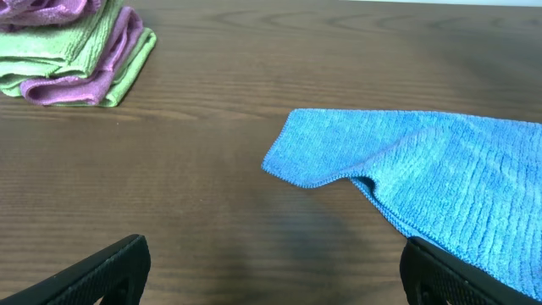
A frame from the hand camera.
Report fingertip-to-blue cloth near (443,168) range.
Options: 72.6 centimeters | 24.1 centimeters | 125.9 centimeters | 41.9 centimeters
=> 24.1 centimeters
